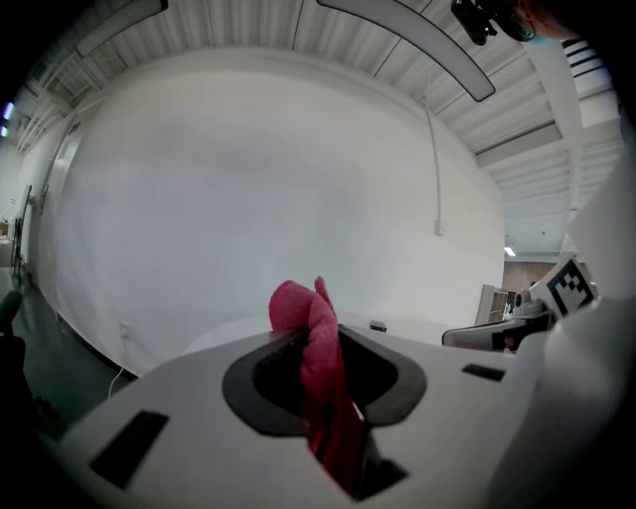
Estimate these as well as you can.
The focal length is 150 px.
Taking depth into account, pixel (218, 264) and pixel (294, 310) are fifty-five centimetres apart.
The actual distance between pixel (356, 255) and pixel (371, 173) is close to forty-one centimetres.
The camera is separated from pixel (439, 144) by eighty-one centimetres.
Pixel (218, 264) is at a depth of fifty-one centimetres.
